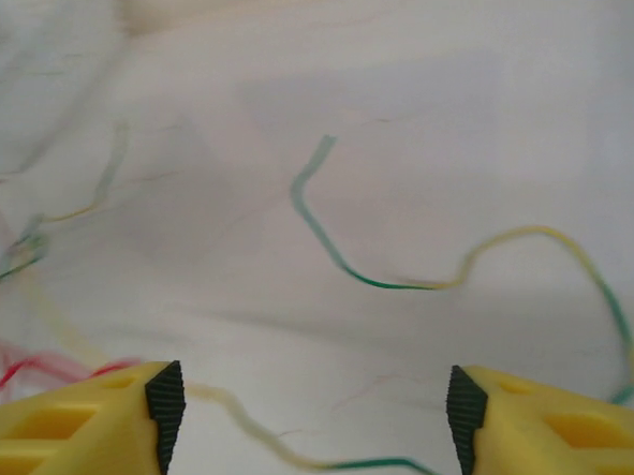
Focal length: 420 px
Which is farther out, the point at (353, 164) or the point at (307, 98)? the point at (307, 98)
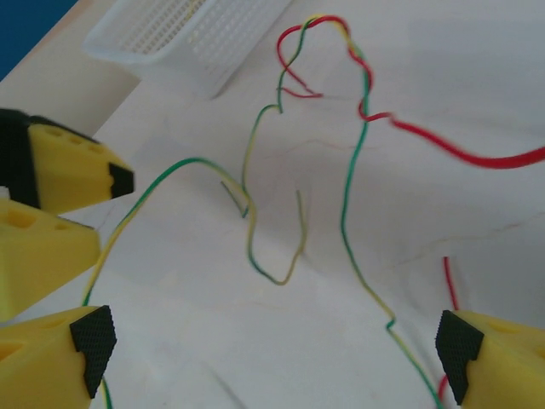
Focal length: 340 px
Which is farther out, the point at (90, 364) or the point at (240, 247)? the point at (240, 247)
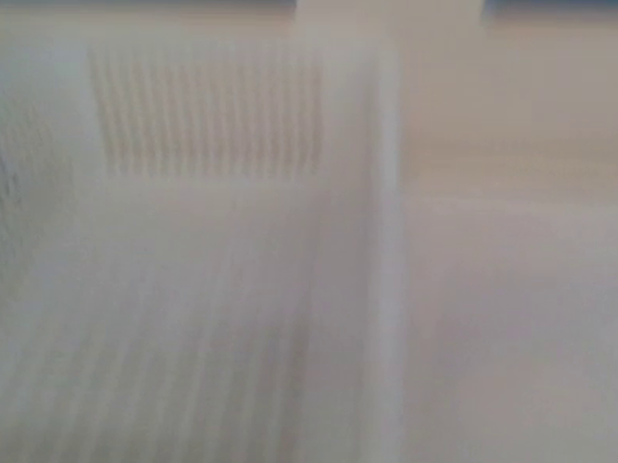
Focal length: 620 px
Which is farther out, the point at (573, 195) or the point at (439, 430)? the point at (573, 195)
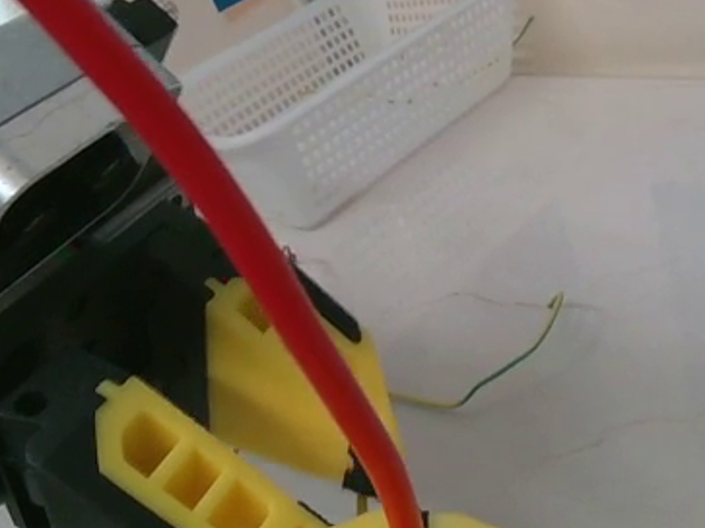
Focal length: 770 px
Which is farther out, the point at (391, 523) or the point at (204, 311)? the point at (204, 311)
